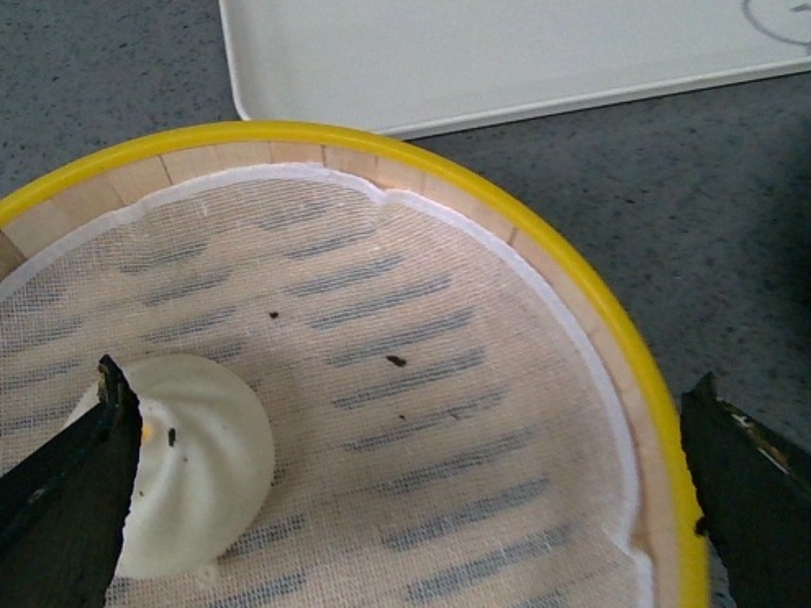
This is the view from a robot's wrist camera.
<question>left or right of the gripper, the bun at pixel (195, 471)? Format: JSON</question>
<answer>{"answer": "left"}</answer>
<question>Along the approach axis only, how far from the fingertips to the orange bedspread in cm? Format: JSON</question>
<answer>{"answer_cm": null}</answer>
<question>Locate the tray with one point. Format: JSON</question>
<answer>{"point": [510, 4]}</answer>
